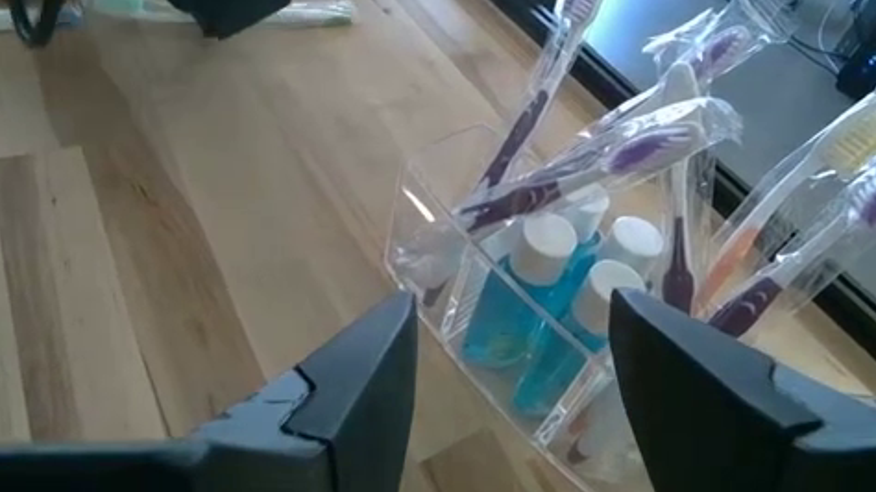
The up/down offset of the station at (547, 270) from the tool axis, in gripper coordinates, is 51 millimeters down.
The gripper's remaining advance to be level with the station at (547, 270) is 116 millimeters.
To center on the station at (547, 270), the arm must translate right.
